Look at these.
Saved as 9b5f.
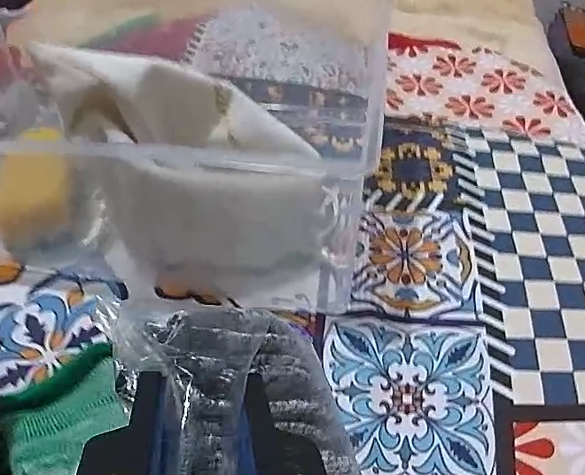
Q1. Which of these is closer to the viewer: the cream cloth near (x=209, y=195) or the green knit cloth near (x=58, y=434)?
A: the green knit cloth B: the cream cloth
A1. A

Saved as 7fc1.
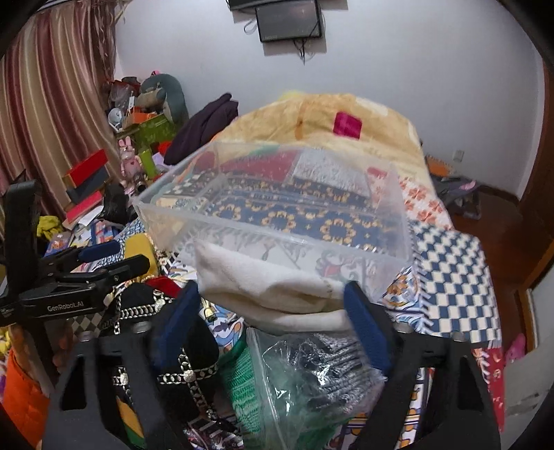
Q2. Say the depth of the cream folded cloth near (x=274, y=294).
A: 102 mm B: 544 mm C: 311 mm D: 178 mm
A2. A

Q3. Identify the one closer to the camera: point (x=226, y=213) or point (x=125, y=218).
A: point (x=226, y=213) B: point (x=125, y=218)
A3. A

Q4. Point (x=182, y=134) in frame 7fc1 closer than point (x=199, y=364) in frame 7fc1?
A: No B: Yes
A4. A

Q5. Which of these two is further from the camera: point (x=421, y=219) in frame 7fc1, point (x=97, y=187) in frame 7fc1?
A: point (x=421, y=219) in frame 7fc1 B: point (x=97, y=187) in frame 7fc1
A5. B

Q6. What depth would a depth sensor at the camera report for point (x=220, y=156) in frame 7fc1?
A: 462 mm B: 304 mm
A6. B

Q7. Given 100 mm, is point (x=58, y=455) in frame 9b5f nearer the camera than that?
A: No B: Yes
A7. A

